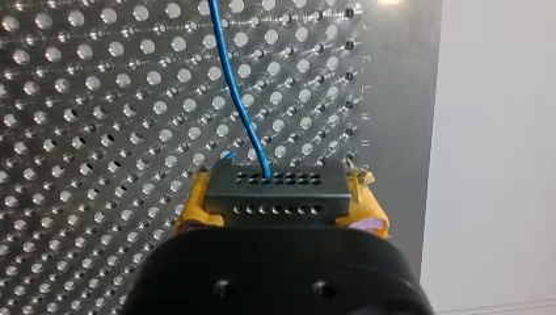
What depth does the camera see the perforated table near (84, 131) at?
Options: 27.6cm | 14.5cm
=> 27.6cm
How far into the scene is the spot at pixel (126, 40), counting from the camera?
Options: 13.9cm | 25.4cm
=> 25.4cm
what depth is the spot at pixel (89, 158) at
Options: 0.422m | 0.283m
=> 0.283m
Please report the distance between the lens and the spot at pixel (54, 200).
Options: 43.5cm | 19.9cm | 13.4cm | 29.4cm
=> 29.4cm
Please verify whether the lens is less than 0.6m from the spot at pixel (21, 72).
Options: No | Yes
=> Yes
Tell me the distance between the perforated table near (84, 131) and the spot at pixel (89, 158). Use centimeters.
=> 2.0cm
